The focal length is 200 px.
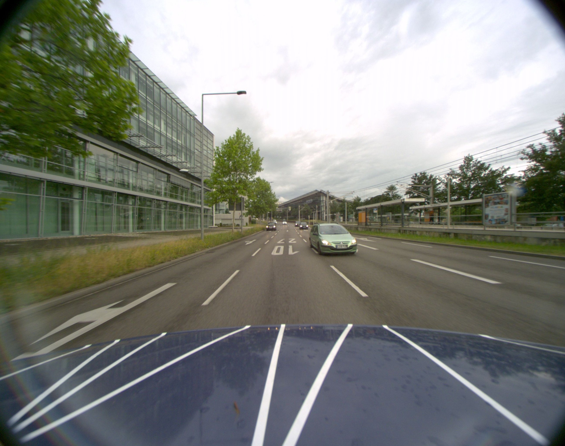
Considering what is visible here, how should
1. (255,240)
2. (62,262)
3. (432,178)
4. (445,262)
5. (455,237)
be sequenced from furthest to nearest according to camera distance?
(432,178) → (255,240) → (455,237) → (445,262) → (62,262)

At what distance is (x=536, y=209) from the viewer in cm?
2695

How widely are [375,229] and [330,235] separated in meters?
16.1

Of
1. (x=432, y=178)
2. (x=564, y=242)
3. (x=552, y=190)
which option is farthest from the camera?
(x=432, y=178)

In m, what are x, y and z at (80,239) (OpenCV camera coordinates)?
(-14.62, 1.03, 14.32)

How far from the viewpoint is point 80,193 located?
1551 centimetres

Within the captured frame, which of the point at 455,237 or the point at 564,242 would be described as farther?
the point at 455,237

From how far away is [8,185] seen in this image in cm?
2943

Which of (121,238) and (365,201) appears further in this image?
(365,201)

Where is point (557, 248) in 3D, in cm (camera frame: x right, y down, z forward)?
(1215, 104, 882)

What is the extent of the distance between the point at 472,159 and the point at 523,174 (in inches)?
334

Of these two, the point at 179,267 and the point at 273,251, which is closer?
the point at 179,267

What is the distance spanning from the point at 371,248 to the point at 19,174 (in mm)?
21215

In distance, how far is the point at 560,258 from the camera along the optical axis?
727cm

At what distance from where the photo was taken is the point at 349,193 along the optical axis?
130ft

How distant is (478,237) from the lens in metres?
12.2

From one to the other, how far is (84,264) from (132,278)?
6.79 feet

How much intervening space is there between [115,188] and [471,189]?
49.3 metres

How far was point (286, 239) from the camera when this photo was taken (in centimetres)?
2010

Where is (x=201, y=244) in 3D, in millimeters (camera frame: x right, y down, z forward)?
(-5322, 1248, 12887)

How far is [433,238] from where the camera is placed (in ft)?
48.7

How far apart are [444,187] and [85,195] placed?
181 ft

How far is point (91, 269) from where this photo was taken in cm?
581
